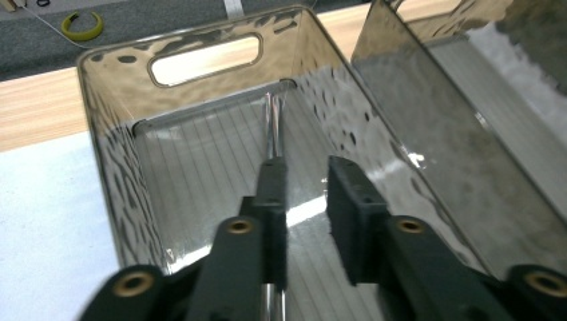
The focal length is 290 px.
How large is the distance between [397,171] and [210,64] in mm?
156

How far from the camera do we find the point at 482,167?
0.184 metres

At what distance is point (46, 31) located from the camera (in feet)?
3.851

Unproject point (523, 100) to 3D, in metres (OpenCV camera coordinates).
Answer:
(0.240, -0.060, 0.288)

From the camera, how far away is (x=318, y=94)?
236 mm

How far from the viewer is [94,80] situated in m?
0.180

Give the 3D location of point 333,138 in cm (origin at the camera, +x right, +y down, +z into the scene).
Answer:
(4.1, -1.8, 23.6)

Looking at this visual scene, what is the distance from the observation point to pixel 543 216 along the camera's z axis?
157 mm

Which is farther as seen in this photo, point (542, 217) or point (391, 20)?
point (391, 20)

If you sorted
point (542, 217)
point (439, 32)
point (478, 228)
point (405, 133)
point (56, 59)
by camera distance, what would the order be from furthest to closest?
point (56, 59) > point (439, 32) > point (405, 133) > point (478, 228) > point (542, 217)

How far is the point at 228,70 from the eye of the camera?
23.5cm

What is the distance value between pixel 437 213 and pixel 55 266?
238 mm

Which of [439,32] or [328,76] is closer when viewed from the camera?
[328,76]

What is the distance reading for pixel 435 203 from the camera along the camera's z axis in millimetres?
153

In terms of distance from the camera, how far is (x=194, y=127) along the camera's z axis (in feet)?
0.796

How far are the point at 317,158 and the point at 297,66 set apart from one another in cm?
8.3

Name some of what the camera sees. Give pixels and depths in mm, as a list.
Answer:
- sticks (272, 126): 248 mm

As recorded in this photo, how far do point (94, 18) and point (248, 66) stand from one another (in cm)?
136.0
